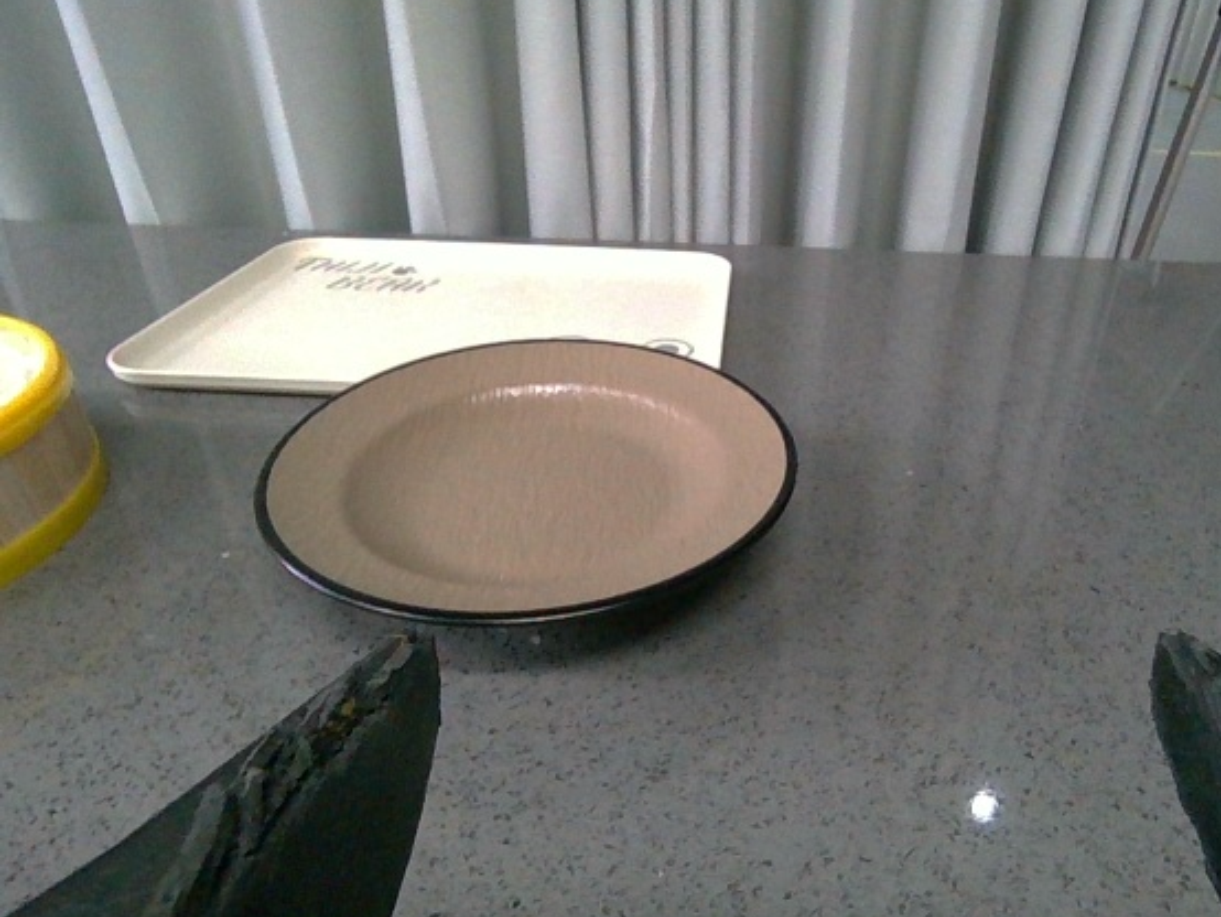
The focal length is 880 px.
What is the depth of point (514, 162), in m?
0.777
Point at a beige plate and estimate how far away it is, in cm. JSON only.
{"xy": [541, 481], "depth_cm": 39.8}
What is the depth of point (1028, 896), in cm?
25.0
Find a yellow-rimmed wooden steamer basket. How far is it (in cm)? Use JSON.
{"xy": [51, 459], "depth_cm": 38.1}
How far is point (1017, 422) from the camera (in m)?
0.508
